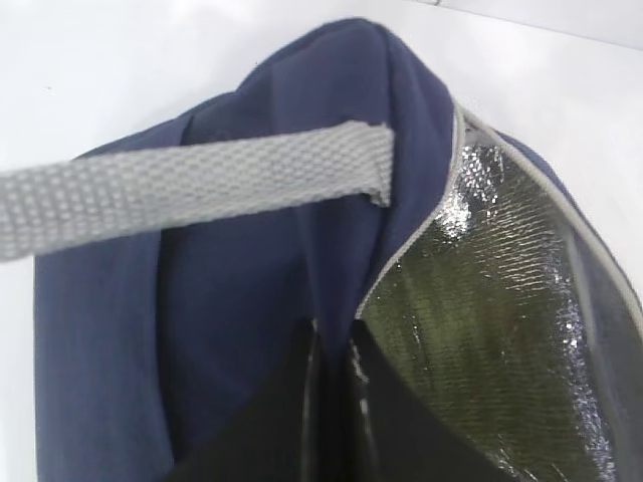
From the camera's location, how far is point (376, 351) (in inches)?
3.88

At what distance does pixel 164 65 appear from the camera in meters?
0.366

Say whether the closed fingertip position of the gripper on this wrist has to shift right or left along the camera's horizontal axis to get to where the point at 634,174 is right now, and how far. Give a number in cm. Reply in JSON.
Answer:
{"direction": "right", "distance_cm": 34.6}

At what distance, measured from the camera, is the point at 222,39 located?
39.3 cm

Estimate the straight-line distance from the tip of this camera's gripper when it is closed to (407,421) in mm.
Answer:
47

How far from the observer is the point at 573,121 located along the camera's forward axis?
54.1 cm

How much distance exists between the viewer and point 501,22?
0.543 metres

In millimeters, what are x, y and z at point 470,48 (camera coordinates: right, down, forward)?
(153, -181, 511)

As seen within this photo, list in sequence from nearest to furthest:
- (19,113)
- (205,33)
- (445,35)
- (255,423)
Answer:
(255,423)
(19,113)
(205,33)
(445,35)

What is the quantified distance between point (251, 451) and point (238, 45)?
14.89 inches

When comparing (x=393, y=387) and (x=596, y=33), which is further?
(x=596, y=33)

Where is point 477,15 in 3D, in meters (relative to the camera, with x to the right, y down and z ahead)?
(0.166, -0.223, 0.530)

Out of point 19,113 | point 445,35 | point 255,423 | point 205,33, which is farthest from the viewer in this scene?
point 445,35

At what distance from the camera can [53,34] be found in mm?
337

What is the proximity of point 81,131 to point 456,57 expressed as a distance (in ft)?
1.166

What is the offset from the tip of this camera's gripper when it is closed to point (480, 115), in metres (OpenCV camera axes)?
(0.154, -0.139, 0.367)

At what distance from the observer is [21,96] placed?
31.6 centimetres

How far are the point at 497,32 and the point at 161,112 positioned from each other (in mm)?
376

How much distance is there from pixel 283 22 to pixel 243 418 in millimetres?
401

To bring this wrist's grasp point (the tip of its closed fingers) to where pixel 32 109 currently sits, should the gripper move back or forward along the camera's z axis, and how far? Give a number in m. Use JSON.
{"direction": "forward", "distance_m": 0.197}

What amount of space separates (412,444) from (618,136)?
1.988 ft

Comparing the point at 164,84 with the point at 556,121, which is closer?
the point at 164,84

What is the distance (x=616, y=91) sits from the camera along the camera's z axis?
58.9cm

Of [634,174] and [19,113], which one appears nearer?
[19,113]

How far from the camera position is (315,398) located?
8.6cm

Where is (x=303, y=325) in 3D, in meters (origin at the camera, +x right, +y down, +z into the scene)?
(-0.004, 0.023, 0.111)

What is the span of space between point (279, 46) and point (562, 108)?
0.321m
